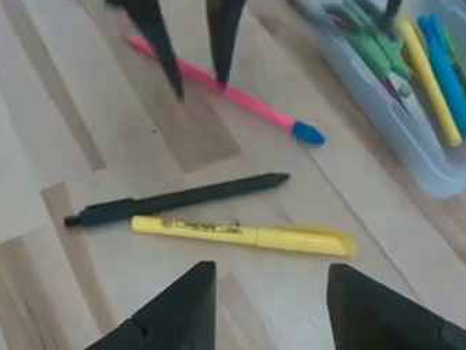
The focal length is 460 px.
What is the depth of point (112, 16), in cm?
38.0
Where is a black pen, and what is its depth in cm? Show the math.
Position in the image: (104, 213)
Edges: (64, 221), (289, 177)
Size in the image = sqrt((289 - 64)^2 + (221 - 177)^2) = 229 px
Actual size: about 14.5 cm
Depth = focal length * actual size / size in the image = 460 * 14.5 / 229 = 29.1 cm
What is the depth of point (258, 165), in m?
0.32
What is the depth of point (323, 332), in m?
0.26
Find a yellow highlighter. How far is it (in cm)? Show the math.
Position in the image: (302, 240)
Edges: (131, 223), (354, 244)
Size in the image = sqrt((354 - 131)^2 + (244 - 223)^2) = 224 px
Actual size: about 13.7 cm
Depth = focal length * actual size / size in the image = 460 * 13.7 / 224 = 28.1 cm
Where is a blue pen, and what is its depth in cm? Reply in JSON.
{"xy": [445, 73], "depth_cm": 36.1}
